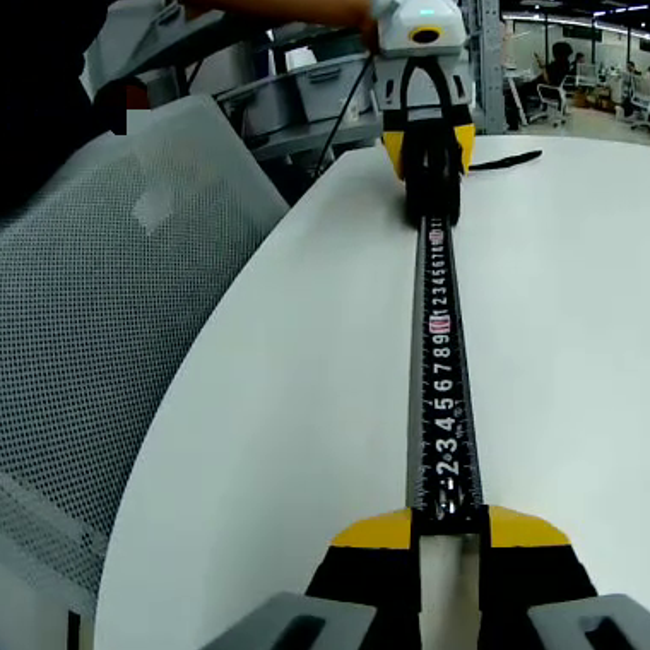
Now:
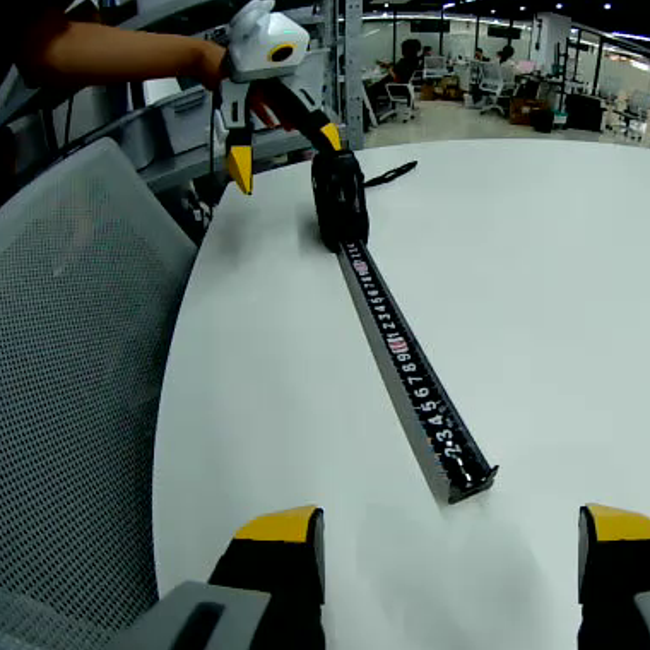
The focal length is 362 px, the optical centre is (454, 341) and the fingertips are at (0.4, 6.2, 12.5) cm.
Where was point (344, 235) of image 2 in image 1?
[430, 210]
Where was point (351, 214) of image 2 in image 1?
[441, 183]
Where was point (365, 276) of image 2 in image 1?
[436, 246]
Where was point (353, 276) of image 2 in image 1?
[423, 246]
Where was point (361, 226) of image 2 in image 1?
[451, 200]
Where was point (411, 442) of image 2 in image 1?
[409, 439]
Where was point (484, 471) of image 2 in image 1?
[474, 507]
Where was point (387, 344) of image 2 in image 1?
[427, 322]
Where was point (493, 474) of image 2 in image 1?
[483, 514]
